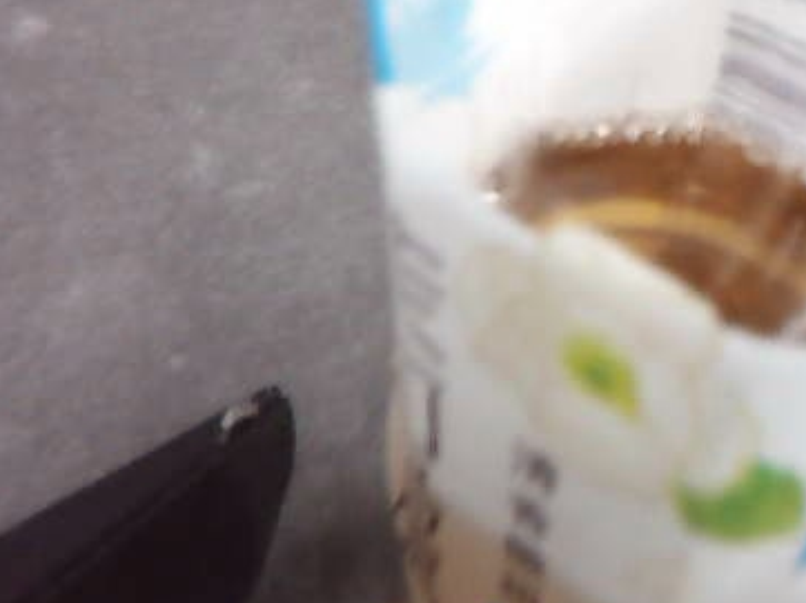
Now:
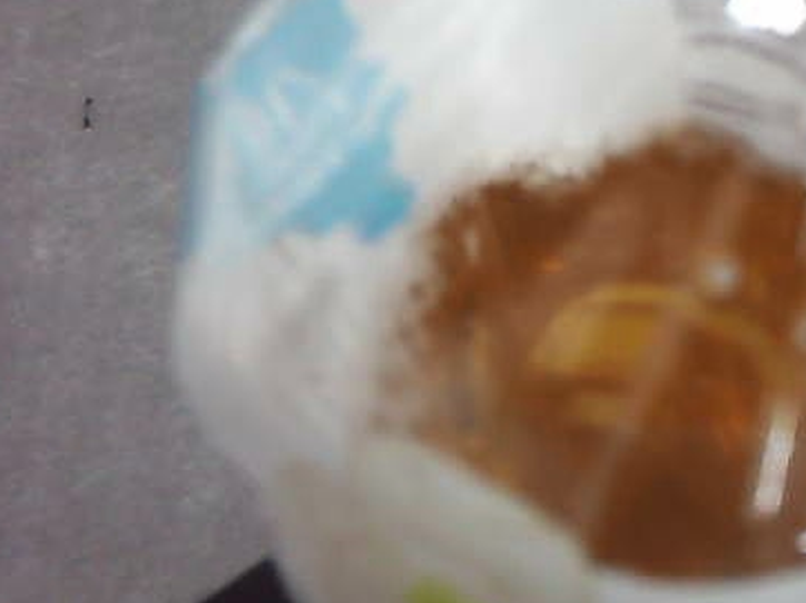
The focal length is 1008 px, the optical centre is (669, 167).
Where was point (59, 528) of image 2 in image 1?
out of view
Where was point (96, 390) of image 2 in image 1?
out of view
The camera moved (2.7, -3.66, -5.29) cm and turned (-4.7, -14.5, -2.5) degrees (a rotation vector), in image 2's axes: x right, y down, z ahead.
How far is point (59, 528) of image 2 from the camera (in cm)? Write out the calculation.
In image 1: out of view, so can't triangulate
Estimated depth ≈ 28.4 cm
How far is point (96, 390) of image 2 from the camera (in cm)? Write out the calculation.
In image 1: out of view, so can't triangulate
Estimated depth ≈ 31.1 cm
